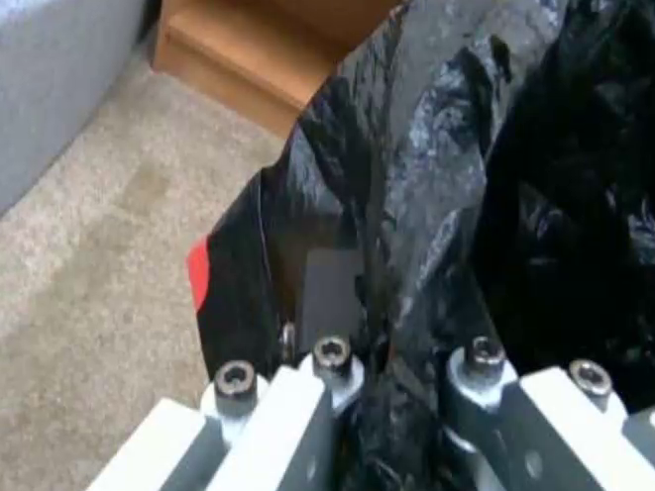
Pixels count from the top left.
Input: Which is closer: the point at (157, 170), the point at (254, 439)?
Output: the point at (254, 439)
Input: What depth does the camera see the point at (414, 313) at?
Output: ~99 mm
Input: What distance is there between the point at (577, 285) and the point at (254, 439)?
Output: ~176 mm
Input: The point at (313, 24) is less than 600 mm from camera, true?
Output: no
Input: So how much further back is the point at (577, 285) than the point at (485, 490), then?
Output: ~112 mm
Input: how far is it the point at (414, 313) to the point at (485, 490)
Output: ~30 mm
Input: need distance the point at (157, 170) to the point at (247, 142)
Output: ~172 mm
